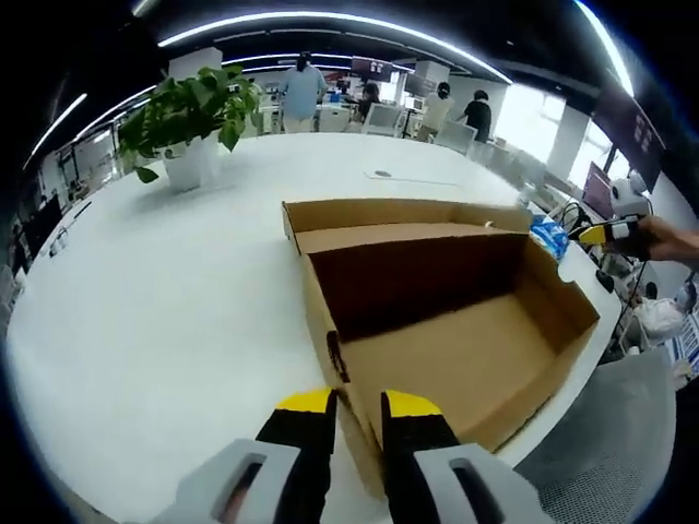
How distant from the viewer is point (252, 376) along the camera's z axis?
0.172m

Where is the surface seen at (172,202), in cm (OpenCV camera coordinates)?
(-41.0, -17.9, 35.4)

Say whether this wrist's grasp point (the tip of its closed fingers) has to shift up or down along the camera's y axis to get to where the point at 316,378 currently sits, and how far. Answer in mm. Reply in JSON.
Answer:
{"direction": "down", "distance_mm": 29}

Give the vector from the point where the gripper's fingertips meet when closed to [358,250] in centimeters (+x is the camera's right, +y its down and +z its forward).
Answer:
(0.2, -7.4, 3.3)

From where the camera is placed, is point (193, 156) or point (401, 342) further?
point (193, 156)

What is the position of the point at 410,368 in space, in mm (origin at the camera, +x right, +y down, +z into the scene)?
(41, 69, 178)

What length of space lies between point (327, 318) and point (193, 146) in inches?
19.42

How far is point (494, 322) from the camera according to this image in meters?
0.221

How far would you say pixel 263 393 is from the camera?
0.163 meters

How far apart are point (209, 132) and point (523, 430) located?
692 mm

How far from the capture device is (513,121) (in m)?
2.942

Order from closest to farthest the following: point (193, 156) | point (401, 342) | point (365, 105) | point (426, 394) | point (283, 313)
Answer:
point (426, 394) → point (401, 342) → point (283, 313) → point (193, 156) → point (365, 105)

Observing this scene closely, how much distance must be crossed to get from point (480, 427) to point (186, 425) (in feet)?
0.794

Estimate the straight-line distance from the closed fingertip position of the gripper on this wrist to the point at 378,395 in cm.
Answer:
5.1

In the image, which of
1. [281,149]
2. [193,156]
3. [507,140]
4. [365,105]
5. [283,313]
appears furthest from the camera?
[507,140]

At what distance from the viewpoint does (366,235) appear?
0.872ft

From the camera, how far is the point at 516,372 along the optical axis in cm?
17.6

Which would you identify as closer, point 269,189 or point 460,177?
point 269,189

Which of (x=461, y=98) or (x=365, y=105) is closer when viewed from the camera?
(x=365, y=105)

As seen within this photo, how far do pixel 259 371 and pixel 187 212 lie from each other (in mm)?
356

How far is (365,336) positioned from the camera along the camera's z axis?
0.195 m

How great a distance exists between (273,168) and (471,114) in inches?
115.81

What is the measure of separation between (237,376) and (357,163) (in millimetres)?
585

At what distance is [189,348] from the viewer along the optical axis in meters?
0.173

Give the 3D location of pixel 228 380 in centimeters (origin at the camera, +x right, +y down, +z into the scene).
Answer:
(-11.3, 8.3, 16.4)

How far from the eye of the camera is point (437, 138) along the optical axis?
2.122 metres

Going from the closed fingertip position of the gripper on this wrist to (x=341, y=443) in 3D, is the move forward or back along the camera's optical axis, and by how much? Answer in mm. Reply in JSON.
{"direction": "forward", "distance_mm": 20}
